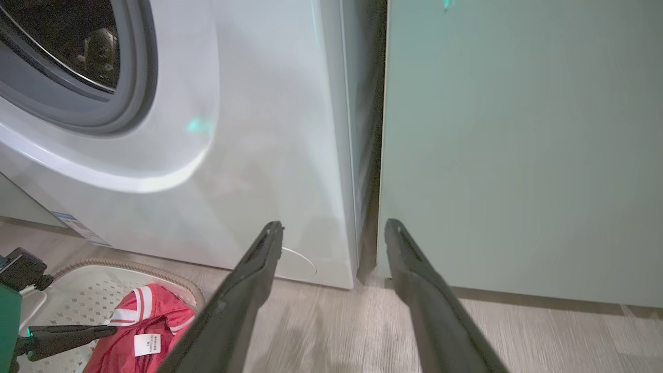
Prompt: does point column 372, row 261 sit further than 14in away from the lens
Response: Yes

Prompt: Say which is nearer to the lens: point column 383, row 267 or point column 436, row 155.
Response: Point column 436, row 155 is closest.

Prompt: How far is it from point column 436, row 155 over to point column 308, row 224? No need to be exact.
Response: Estimated: 6in.

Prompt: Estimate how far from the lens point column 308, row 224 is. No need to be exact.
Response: Around 12in.

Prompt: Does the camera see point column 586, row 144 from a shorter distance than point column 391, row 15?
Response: No

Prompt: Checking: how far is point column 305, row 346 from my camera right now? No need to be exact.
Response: Roughly 15in.

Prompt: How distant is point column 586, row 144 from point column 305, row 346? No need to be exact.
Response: Around 16in.

